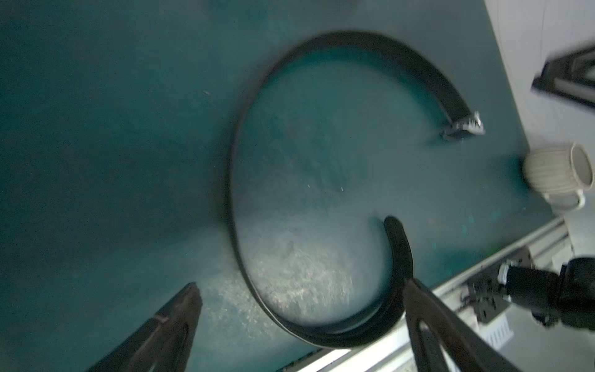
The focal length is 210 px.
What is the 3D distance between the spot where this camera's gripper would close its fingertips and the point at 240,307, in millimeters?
154

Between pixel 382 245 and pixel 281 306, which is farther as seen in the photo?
pixel 382 245

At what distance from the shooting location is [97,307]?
7.02 inches

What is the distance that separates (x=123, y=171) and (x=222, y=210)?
9.8cm

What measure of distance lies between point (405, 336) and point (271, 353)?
0.191 m

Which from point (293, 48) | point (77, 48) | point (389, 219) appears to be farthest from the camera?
point (389, 219)

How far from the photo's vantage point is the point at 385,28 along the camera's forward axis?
0.366m

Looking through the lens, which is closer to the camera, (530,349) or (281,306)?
(281,306)

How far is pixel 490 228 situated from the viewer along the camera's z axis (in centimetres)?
39.0

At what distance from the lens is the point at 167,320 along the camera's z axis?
7.2cm

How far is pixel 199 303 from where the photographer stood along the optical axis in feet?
0.313

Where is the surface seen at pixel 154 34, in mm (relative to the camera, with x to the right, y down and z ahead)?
(-154, -151, 227)

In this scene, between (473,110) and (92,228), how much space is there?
62.6cm

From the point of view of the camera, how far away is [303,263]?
250 mm

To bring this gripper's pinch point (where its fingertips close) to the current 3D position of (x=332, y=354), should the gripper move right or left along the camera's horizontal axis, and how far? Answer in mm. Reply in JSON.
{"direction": "right", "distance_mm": 45}

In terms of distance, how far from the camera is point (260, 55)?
27.0 centimetres

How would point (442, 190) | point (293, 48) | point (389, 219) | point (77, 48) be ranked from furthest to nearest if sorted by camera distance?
point (442, 190) → point (389, 219) → point (293, 48) → point (77, 48)

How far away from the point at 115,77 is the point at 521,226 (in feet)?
2.328

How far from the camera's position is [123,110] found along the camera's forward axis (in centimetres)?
20.7

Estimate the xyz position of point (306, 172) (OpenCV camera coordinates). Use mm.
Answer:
(15, -12, 270)

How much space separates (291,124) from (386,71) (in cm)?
20.5

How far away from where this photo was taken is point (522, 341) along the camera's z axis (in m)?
0.360

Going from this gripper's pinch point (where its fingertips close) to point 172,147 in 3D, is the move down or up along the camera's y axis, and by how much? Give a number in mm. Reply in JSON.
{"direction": "up", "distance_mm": 85}

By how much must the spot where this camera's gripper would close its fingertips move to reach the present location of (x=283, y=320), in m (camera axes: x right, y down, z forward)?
(-0.014, 0.093, 0.136)

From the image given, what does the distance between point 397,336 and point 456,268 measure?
0.155m

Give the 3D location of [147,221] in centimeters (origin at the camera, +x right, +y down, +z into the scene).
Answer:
(-14.2, 3.6, 20.0)

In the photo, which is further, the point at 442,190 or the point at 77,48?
the point at 442,190
